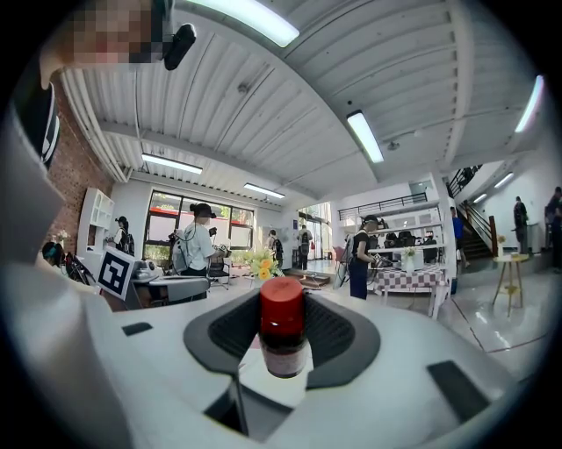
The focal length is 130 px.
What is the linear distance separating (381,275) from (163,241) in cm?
510.1

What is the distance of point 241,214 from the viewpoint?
4.790 m

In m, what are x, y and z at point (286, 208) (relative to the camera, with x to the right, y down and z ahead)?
(0.233, -0.485, 5.408)

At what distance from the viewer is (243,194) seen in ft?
14.868

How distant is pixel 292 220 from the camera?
556.7cm

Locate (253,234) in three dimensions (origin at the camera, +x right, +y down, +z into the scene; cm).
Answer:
(-106.6, 56.1, 500.4)

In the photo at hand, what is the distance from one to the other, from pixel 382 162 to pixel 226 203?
476.0 centimetres

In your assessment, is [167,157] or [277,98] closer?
[277,98]

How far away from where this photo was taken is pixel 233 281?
3636 millimetres

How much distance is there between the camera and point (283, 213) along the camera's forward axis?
5.408 m

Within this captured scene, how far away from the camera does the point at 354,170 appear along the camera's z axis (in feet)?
9.468

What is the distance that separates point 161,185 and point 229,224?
8.343ft

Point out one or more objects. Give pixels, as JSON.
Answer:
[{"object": "red-capped small bottle", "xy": [282, 331]}]

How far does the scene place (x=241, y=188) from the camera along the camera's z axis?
4.119m

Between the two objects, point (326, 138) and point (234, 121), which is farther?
point (326, 138)

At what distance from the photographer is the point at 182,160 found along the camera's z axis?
2.426m

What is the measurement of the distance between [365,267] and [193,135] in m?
3.367

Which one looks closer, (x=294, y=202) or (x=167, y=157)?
(x=167, y=157)
